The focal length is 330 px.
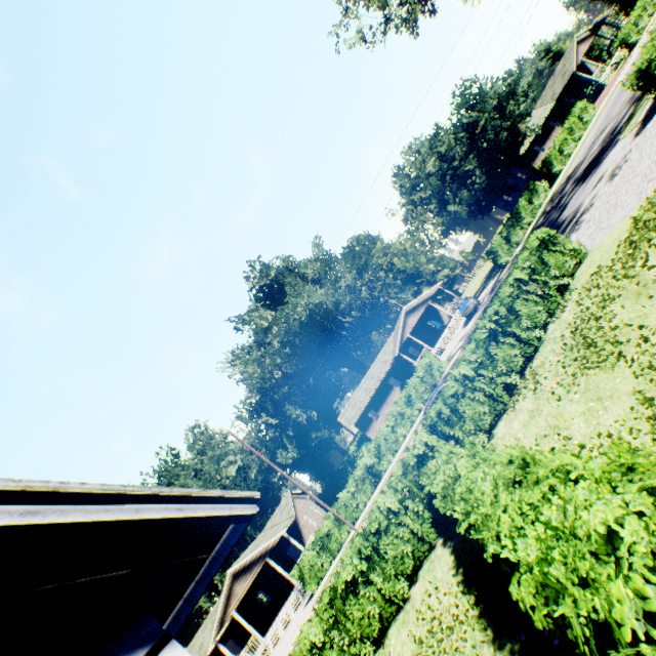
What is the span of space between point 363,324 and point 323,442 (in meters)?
24.1

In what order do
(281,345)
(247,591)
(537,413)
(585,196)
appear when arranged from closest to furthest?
(537,413) < (585,196) < (247,591) < (281,345)

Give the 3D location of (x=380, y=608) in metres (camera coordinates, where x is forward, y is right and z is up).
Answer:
(9.74, 1.57, -8.33)

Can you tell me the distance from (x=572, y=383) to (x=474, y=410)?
3.49 m

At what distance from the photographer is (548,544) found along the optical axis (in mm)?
2537

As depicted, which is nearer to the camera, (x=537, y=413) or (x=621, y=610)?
(x=621, y=610)

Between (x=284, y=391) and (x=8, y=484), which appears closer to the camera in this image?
(x=8, y=484)

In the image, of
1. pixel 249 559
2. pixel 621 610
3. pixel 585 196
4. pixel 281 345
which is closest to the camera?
pixel 621 610

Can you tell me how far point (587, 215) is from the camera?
15.4 meters

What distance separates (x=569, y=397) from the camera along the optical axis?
8.04 meters

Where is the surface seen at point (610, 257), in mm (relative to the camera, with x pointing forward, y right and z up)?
(9430, 8118, 2019)

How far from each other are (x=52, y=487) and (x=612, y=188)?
66.6 feet

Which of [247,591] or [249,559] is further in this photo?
[247,591]

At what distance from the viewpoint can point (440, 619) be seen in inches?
300

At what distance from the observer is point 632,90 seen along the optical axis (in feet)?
51.3

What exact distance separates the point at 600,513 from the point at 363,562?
9.87 metres

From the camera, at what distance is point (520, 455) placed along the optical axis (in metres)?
4.14

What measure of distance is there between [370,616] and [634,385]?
31.1 feet

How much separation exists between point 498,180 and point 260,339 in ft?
163

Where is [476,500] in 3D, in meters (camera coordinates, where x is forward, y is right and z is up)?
(4.62, 2.09, -2.43)

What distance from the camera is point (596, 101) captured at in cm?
4181

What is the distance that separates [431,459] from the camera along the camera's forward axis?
1084 centimetres

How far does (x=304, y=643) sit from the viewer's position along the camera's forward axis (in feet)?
32.4
